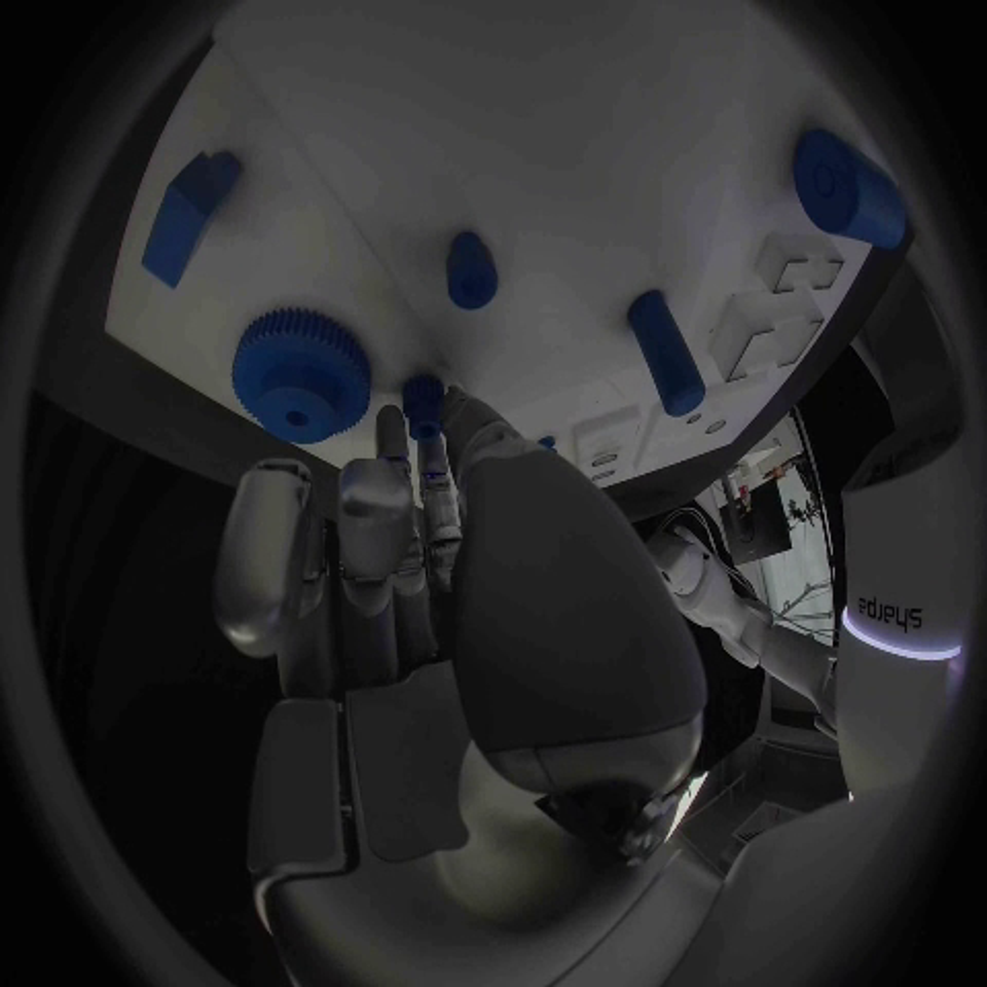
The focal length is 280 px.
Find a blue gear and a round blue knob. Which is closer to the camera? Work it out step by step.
Blue gear: at (297, 371), depth ~ 8.5 cm
Round blue knob: at (471, 276), depth ~ 5.9 cm
Depths: 5.9 < 8.5
Closer: round blue knob
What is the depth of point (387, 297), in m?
0.086
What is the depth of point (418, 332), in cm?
10.3
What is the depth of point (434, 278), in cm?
7.0
